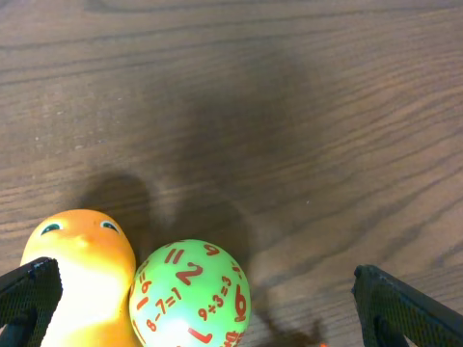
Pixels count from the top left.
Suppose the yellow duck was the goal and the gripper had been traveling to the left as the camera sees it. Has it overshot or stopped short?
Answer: stopped short
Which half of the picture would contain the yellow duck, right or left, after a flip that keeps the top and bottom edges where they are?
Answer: right
